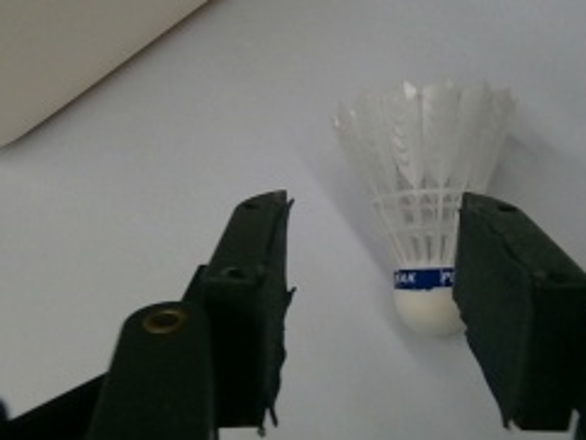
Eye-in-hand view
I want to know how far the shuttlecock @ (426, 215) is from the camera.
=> Approximately 17.0 centimeters.
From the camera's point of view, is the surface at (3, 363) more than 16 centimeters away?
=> Yep.
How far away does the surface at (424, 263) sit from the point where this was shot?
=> Approximately 17.0 centimeters.
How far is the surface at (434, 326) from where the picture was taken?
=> Approximately 17.2 centimeters.
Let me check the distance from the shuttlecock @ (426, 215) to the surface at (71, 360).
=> Approximately 15.5 centimeters.
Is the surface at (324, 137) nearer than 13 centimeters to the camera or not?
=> Nope.
